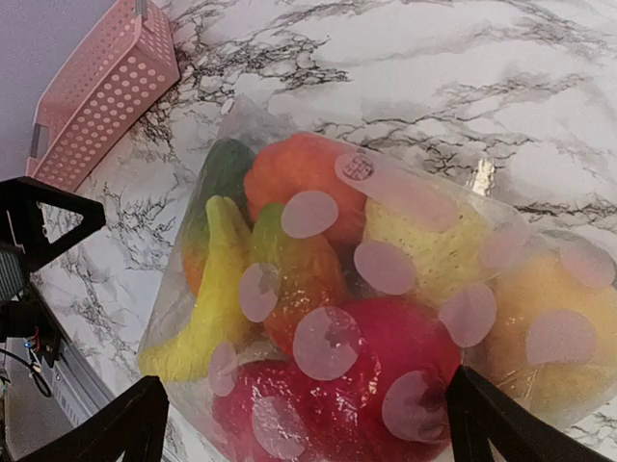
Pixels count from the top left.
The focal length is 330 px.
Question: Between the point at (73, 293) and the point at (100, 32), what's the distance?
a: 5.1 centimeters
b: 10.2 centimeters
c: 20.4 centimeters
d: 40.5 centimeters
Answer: d

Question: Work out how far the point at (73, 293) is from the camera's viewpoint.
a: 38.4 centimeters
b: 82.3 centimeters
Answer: a

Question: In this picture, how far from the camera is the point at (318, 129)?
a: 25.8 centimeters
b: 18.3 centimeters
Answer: a

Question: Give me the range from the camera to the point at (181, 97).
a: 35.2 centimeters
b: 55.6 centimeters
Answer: a

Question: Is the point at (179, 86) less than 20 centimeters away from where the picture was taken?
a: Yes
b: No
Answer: b

